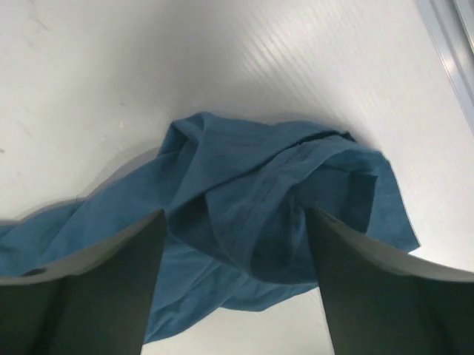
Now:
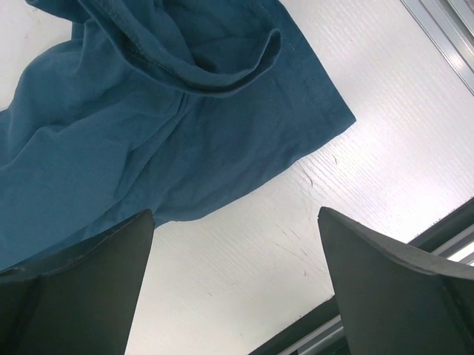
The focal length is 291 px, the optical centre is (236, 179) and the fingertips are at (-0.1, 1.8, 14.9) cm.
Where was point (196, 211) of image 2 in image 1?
[256, 305]
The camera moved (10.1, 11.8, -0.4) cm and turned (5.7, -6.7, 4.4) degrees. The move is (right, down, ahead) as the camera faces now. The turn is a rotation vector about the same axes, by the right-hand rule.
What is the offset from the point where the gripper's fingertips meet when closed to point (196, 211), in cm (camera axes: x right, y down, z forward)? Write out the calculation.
In image 1: (256, 305)
Lens distortion: small
With the camera's turn undone = (256, 305) rotated by (-5.7, 6.7, -4.4) degrees = (304, 340)
Shift in y = 340 - 211 = 129 px
Pixels from centre = 340 - 179 = 161 px
Depth = (focal length × move down - pixels from centre × move ahead) / shift = (291 × 11.8 - 161 × (-0.4)) / 129 = (3433.8 - (-64.4)) / 129 = 3498.2 / 129 = 27.1 cm
Right of the camera = (x - centre x) × depth / focal length = (196 - 236) × 27.1 / 291 = -3.7 cm
Down from the camera = (y - centre y) × depth / focal length = (211 - 179) × 27.1 / 291 = 3.0 cm
Offset = (right, down, depth) - fingertips = (-3.7, 3.0, 27.1) - (-0.1, 1.8, 14.9) = (-3.6, 1.2, 12.2) cm
Between the fingers? no
